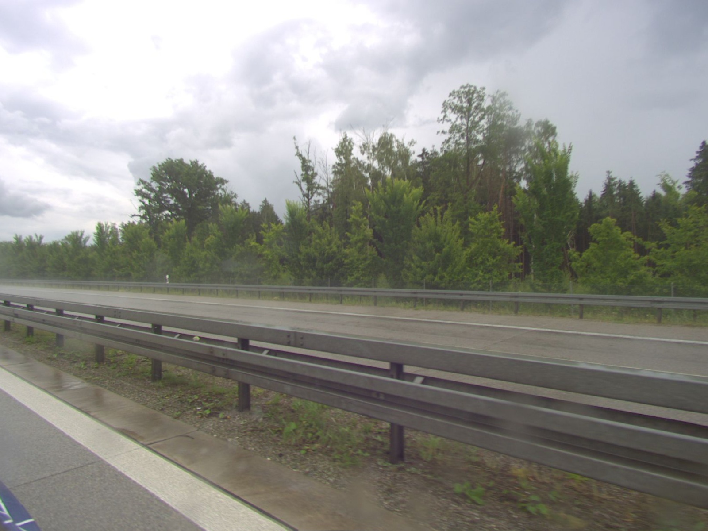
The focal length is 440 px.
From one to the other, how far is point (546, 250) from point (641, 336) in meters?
7.80

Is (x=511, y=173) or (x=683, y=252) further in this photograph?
(x=511, y=173)

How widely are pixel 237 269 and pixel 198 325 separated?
59.7 feet

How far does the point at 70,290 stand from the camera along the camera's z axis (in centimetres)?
4172

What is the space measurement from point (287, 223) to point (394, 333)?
665 inches

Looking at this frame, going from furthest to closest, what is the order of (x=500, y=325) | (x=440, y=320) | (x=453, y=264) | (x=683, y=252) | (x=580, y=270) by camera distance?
(x=453, y=264), (x=580, y=270), (x=683, y=252), (x=440, y=320), (x=500, y=325)

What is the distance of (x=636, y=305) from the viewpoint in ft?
42.7

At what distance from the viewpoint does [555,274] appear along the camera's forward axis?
17.9 meters

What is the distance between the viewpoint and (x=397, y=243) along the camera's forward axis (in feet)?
73.6

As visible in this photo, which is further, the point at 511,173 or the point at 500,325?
the point at 511,173

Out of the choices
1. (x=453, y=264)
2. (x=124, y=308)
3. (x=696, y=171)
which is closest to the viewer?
(x=124, y=308)

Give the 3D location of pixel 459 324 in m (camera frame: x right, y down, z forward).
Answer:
(3.07, 1.67, 13.02)

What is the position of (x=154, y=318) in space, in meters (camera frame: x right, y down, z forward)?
(-6.92, 1.78, 15.07)

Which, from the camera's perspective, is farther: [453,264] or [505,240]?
[453,264]

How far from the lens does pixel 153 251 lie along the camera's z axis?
3902 cm

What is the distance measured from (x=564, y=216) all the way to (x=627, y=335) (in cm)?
807

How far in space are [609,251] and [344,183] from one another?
136 ft

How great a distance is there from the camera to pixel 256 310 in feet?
56.7

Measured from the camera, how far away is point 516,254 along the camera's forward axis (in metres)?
19.4

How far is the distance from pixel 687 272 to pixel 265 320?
14373 mm

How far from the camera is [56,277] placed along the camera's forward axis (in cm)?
5173

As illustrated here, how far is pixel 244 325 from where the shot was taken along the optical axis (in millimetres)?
12849

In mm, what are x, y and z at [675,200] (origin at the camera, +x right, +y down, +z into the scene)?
(11105, -2196, 15675)
